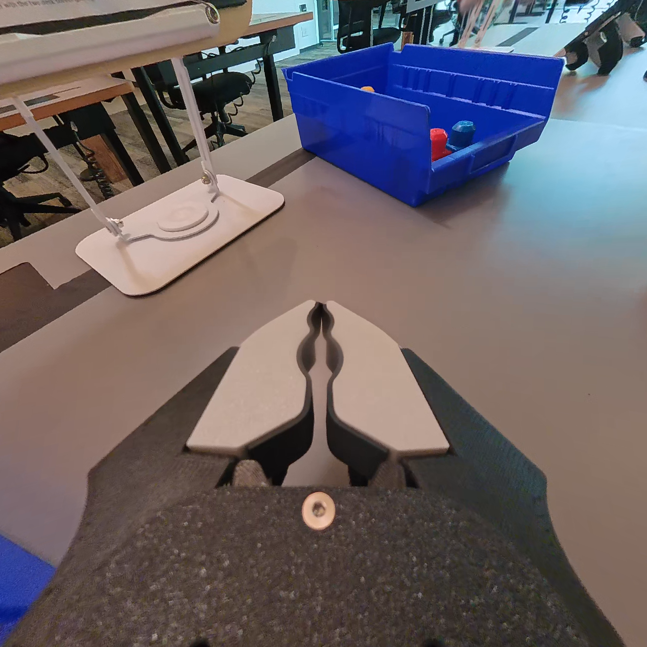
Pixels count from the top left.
which of point (123, 128) and the grey bench at (490, 280) does the camera see from farther away
point (123, 128)

Which is more close to camera, point (283, 293) or point (4, 540)?
point (4, 540)

Please give distance of the grey bench at (490, 280) from point (543, 26). Answer in inches. Roughly is fine.
63 inches

